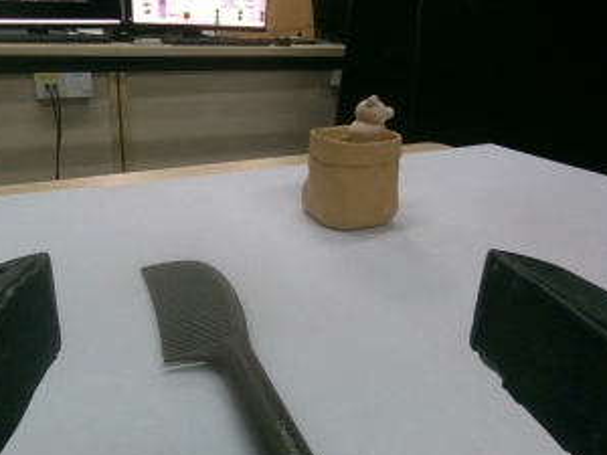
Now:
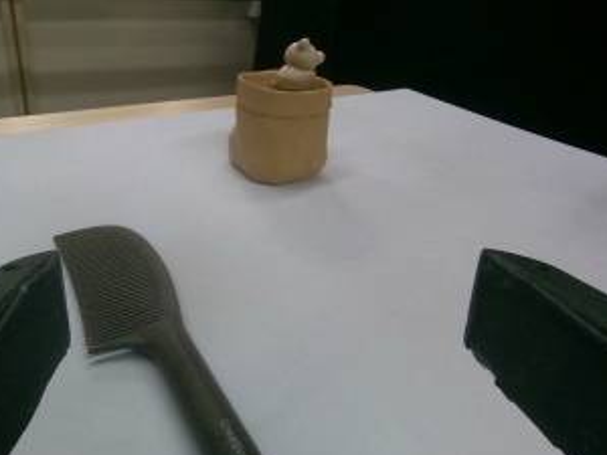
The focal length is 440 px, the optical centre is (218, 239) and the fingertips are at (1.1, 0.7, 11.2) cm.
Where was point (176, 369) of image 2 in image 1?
[240, 378]
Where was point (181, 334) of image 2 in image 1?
[246, 351]
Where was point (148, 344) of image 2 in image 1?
[217, 358]
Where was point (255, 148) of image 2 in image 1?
[326, 196]
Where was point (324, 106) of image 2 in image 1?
[394, 155]
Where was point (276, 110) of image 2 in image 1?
[345, 160]
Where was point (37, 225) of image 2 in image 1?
[125, 259]
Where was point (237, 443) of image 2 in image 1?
[291, 442]
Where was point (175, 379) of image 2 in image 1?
[238, 387]
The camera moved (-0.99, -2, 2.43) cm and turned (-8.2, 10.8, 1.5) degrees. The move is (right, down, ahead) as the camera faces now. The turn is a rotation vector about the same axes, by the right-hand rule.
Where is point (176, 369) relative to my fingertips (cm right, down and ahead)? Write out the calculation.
Same point in image 1: (240, 378)
Lens distortion: small
Corrected for the turn = (240, 378) rotated by (8.2, -10.8, -1.5) degrees = (160, 312)
Parallax in y = 312 - 369 = -57 px
Pixels from centre = 312 - 239 = 73 px
Depth = (focal length * move down - pixels from centre * move ahead) / parallax = (440 * (-2) - 73 * 2.43) / (-57) = (-880 - 177.39) / (-57) = -1057.39 / (-57) = 18.6 cm
Right of the camera = (x - centre x) * depth / focal length = (176 - 218) * 18.6 / 440 = -1.8 cm
Down from the camera = (y - centre y) * depth / focal length = (369 - 239) * 18.6 / 440 = 5.5 cm
From the fingertips = (right, down, depth) - fingertips = (-1.8, 5.5, 18.6) - (1.1, 0.7, 11.2) = (-2.9, 4.8, 7.4) cm
If I closed now, would that point be between the fingertips? no
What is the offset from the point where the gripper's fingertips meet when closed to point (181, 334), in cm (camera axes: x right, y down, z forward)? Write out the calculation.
Same point in image 1: (246, 351)
Lens distortion: small
Corrected for the turn = (246, 351) rotated by (8.2, -10.8, -1.5) degrees = (165, 286)
Parallax in y = 286 - 334 = -48 px
Pixels from centre = 286 - 239 = 47 px
Depth = (focal length * move down - pixels from centre * move ahead) / parallax = (440 * (-2) - 47 * 2.43) / (-48) = (-880 - 114.21) / (-48) = -994.21 / (-48) = 20.7 cm
Right of the camera = (x - centre x) * depth / focal length = (181 - 218) * 20.7 / 440 = -1.7 cm
Down from the camera = (y - centre y) * depth / focal length = (334 - 239) * 20.7 / 440 = 4.5 cm
From the fingertips = (right, down, depth) - fingertips = (-1.7, 4.5, 20.7) - (1.1, 0.7, 11.2) = (-2.8, 3.8, 9.5) cm
If I closed now, would that point be between the fingertips? no
